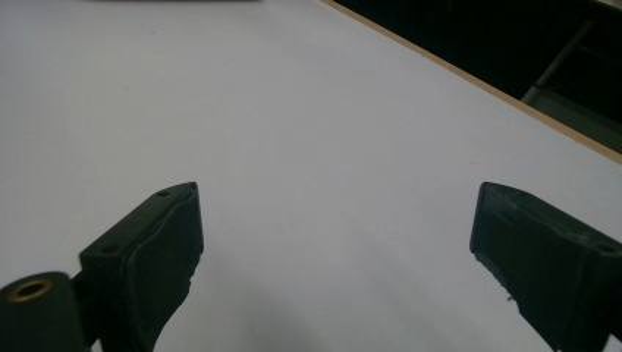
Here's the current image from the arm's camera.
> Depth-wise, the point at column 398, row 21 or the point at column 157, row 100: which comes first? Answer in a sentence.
That would be the point at column 157, row 100.
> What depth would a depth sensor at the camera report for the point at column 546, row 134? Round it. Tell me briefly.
Approximately 33 centimetres.
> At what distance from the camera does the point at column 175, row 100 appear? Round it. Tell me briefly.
Looks like 22 centimetres.
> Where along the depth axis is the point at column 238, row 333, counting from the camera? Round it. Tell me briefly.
Roughly 12 centimetres.
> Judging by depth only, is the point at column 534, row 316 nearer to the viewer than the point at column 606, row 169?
Yes.
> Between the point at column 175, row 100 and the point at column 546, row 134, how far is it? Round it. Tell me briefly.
About 36 centimetres, straight-line.
